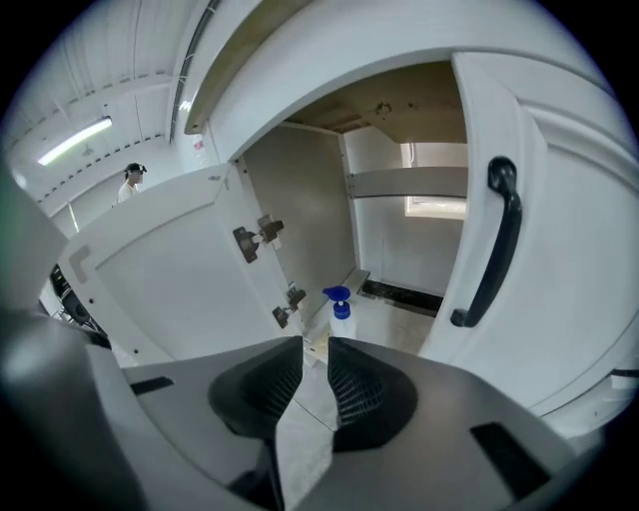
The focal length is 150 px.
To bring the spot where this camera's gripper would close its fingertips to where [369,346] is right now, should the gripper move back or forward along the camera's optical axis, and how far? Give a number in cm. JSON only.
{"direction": "back", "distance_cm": 2.2}

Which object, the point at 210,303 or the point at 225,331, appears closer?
the point at 210,303

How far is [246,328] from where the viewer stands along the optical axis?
266 mm

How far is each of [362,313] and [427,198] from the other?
420mm

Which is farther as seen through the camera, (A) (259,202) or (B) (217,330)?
(A) (259,202)

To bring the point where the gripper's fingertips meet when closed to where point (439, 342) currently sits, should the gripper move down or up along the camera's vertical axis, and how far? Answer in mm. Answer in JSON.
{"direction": "down", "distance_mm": 27}

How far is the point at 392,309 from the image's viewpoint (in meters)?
0.424

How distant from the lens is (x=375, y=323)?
40.0 centimetres

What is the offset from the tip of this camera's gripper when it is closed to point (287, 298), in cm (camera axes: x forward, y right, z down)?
(25.4, -7.0, 3.9)

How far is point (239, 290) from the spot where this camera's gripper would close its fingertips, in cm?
19.2

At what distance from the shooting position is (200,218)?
0.177 meters

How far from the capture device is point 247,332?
0.883ft

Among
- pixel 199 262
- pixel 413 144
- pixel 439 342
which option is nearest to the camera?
pixel 439 342

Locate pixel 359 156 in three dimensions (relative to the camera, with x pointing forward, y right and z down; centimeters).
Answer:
(46.5, 14.8, -37.5)

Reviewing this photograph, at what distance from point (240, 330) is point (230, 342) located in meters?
0.030

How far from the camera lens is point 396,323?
1.250 feet

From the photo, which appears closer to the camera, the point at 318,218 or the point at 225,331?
the point at 225,331

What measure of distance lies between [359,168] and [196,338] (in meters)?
0.653

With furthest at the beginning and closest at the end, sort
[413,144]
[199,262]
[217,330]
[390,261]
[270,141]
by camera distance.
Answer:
[390,261], [413,144], [270,141], [217,330], [199,262]

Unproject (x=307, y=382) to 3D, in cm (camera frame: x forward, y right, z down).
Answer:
(46.7, -4.1, 44.4)

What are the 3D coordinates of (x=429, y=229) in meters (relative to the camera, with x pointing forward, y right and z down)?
(0.465, 0.398, -0.116)

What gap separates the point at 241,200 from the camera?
216 millimetres

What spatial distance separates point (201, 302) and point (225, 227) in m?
0.124

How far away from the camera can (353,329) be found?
27.5cm

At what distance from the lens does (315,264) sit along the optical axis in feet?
1.423

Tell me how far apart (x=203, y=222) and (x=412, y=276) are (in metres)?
0.720

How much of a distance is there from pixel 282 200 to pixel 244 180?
9.3 centimetres
